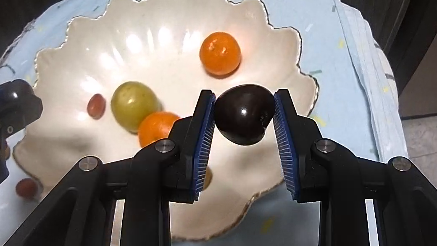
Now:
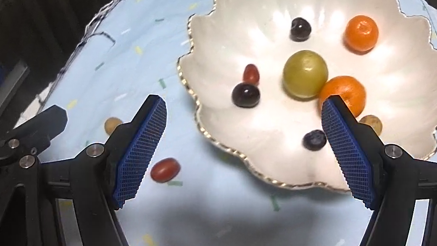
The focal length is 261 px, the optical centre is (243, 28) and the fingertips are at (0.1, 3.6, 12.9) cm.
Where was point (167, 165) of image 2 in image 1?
[26, 183]
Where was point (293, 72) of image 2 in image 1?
[114, 105]
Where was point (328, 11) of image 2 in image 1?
[190, 28]
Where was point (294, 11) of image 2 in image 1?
[152, 33]
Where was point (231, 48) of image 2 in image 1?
[79, 78]
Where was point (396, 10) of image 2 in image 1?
[264, 21]
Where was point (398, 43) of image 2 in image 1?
[267, 61]
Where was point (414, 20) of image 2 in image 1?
[283, 33]
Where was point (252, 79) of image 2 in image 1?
[93, 109]
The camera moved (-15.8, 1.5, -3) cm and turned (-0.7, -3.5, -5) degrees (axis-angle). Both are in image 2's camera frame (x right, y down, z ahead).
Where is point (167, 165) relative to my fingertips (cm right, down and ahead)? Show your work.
Match in image 1: (26, 183)
Lens distortion: too large to triangulate
Depth by eye ≈ 20.0 cm
Right of the camera ≈ -6.7 cm
Down from the camera ≈ 12.0 cm
Offset = (right, down, depth) − fingertips = (-6.7, 12.0, 20.0) − (0.1, 3.6, 12.9) = (-6.8, 8.4, 7.1) cm
Would closing now pinch that exact spot? no
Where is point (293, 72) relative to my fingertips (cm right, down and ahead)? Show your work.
Match in image 1: (114, 105)
Lens distortion: too large to triangulate
Depth by eye ≈ 24.8 cm
Right of the camera = (x − centre x) × depth / focal length = (293 − 243) × 24.8 / 261 = 4.8 cm
Down from the camera = (y − centre y) × depth / focal length = (72 − 28) × 24.8 / 261 = 4.2 cm
Offset = (right, down, depth) − fingertips = (4.8, 4.2, 24.8) − (0.1, 3.6, 12.9) = (4.7, 0.6, 11.9) cm
Would closing now pinch that exact spot? no
